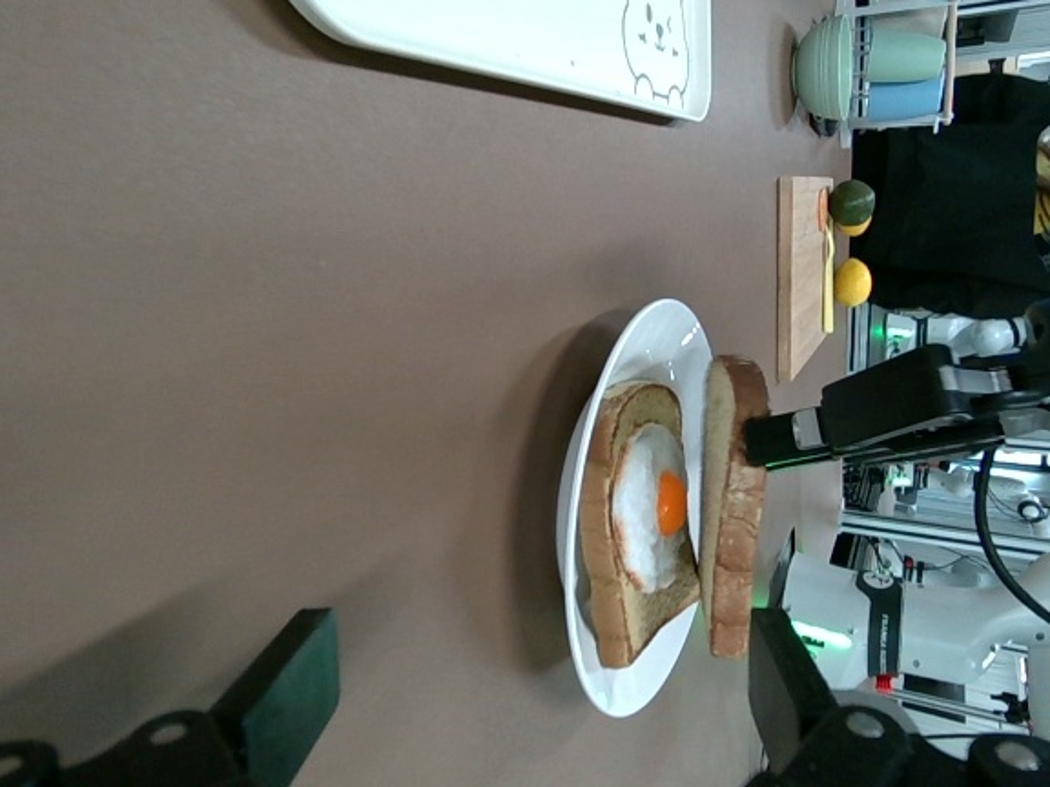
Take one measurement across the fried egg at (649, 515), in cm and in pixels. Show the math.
Real size: about 8.7 cm
Edges: (649, 423), (649, 591)
Size in the image = 591 - 423 = 168 px
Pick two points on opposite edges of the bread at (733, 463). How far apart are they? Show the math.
Real size: about 15.9 cm
Edges: (724, 657), (739, 358)
Size in the image = sqrt((739 - 724)^2 + (657 - 358)^2) = 299 px
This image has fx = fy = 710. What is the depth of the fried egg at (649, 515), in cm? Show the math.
Depth = focal length * real size / size in the image = 710 * 8.7 / 168 = 36.8 cm
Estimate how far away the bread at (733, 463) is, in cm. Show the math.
Depth = focal length * real size / size in the image = 710 * 15.9 / 299 = 37.8 cm
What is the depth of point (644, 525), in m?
0.358
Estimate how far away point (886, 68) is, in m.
1.074
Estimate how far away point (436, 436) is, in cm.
26.1
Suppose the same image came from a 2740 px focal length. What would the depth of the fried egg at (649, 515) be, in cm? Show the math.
Depth = focal length * real size / size in the image = 2740 * 8.7 / 168 = 141.9 cm
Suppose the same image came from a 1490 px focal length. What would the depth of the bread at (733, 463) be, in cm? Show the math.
Depth = focal length * real size / size in the image = 1490 * 15.9 / 299 = 79.2 cm
